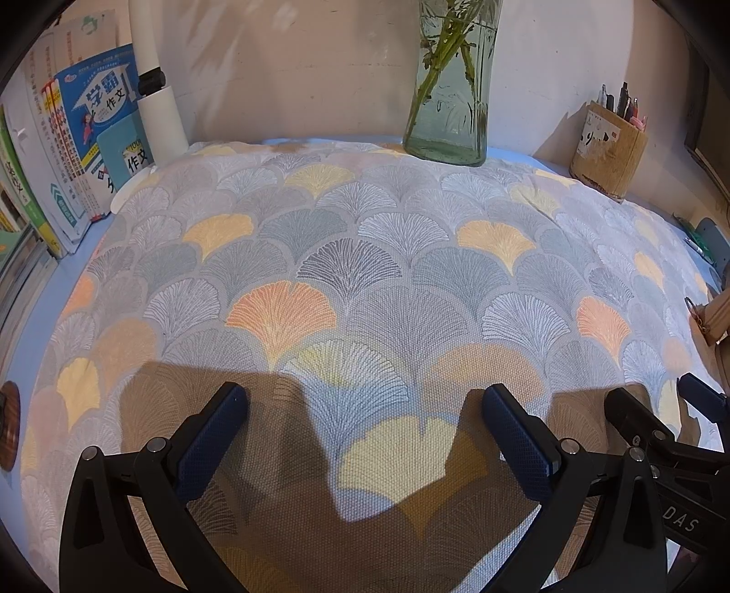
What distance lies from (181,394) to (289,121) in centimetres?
32.8

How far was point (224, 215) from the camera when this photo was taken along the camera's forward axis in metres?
0.183

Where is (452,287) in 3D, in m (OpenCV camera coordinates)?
(0.048, -0.009, 0.142)

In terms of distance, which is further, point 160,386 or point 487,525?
point 160,386

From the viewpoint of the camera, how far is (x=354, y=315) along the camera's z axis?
131 millimetres

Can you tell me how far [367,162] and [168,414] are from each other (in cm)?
23.7

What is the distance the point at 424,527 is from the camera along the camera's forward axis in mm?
76

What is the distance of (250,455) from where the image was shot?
92mm

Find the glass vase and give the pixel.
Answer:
[450, 82]

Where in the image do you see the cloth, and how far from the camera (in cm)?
[365, 274], 14.7 cm

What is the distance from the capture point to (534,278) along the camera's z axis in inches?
5.78

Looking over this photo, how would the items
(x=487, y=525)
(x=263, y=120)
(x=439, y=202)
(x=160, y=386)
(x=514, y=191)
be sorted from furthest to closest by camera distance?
(x=263, y=120), (x=514, y=191), (x=439, y=202), (x=160, y=386), (x=487, y=525)

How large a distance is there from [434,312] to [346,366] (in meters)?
0.050

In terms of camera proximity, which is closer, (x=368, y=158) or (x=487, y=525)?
(x=487, y=525)

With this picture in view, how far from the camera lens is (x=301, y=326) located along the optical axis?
12.7cm

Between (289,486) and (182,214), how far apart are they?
0.691ft

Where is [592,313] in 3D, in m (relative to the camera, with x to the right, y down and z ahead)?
(0.144, 0.006, 0.131)

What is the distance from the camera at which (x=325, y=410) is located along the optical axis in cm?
10.4

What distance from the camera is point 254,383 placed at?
0.362 feet
